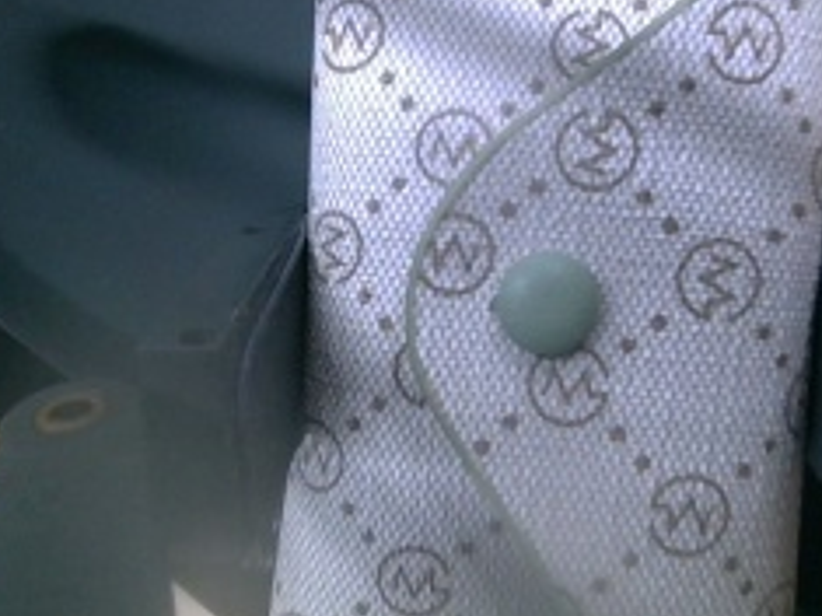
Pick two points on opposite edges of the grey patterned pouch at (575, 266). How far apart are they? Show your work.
Actual span ≈ 5.5 cm
Opposite edges: (312, 247), (814, 284)
Span in pixels = √((814 - 312)² + (284 - 247)²) = 503 px
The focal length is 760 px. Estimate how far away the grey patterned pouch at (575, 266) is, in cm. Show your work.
Distance = focal length · actual span / span in pixels = 760 · 5.5 / 503 = 8.3 cm
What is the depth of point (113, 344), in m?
0.19
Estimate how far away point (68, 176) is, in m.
0.20
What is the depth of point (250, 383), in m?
0.07
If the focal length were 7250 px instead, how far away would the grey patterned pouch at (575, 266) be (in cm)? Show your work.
Distance = focal length · actual span / span in pixels = 7250 · 5.5 / 503 = 79.3 cm
